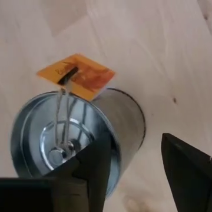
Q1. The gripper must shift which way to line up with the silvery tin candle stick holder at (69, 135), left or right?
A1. Left.

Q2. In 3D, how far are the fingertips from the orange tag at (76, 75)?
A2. 0.054 meters.

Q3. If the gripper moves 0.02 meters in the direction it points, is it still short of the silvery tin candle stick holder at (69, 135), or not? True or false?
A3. False.

